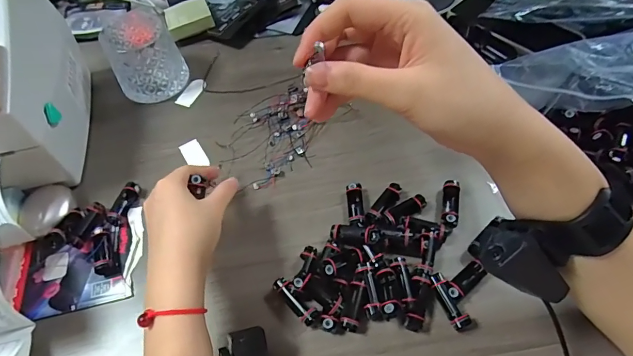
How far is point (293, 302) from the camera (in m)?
0.355
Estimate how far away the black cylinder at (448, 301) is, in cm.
35.2
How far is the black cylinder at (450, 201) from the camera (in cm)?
40.3
